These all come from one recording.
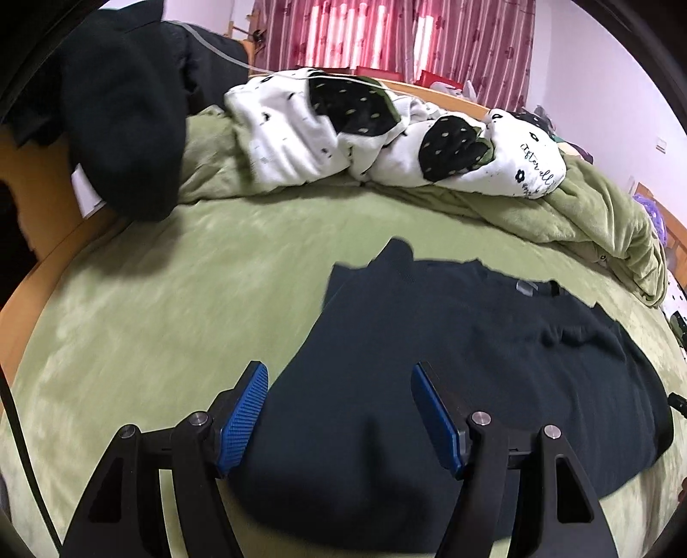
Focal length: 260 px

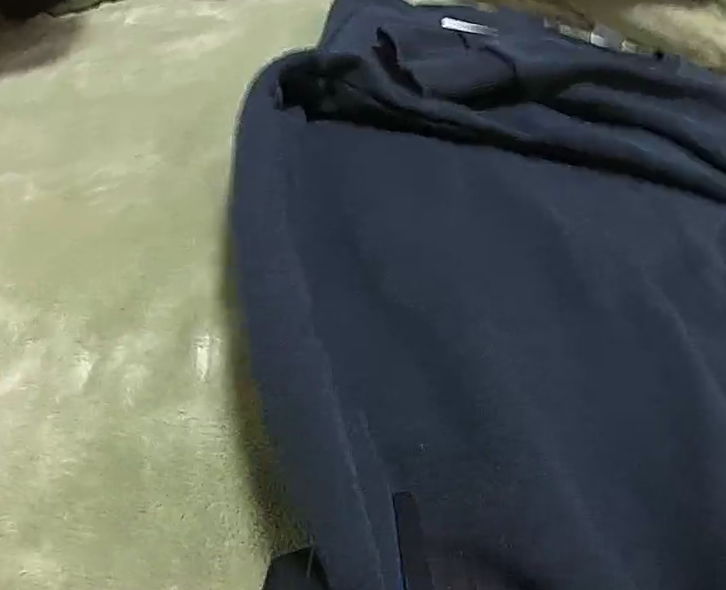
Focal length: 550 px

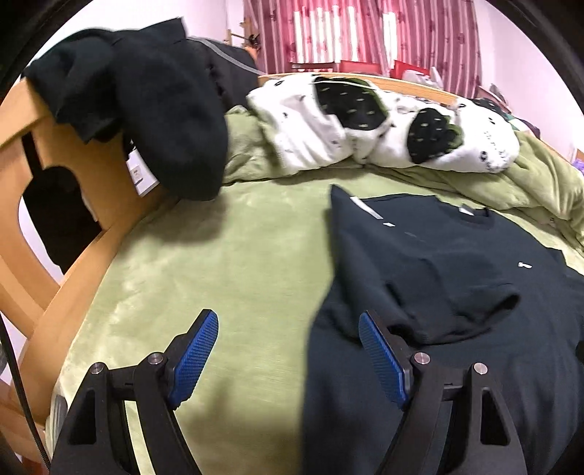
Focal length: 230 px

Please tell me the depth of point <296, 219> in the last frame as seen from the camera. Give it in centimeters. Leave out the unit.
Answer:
38.3
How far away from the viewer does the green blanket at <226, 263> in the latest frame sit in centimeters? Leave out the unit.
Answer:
31.5
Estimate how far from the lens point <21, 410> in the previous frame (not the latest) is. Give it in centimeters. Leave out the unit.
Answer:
13.2
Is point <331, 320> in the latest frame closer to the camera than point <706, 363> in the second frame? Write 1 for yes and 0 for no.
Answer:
0
